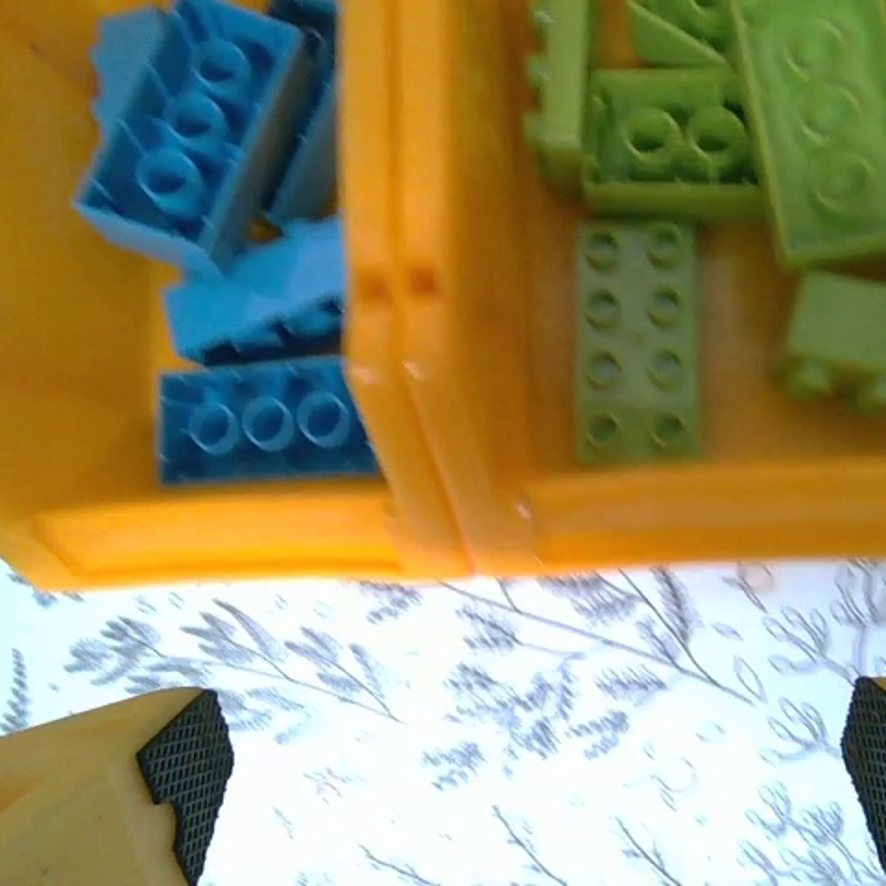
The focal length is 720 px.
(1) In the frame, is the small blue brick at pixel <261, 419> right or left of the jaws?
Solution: left
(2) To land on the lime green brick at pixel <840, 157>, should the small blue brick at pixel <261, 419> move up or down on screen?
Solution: up
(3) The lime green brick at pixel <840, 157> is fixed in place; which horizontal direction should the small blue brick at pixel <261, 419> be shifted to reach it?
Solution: right
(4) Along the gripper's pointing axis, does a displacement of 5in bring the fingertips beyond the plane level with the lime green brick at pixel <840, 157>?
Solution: yes
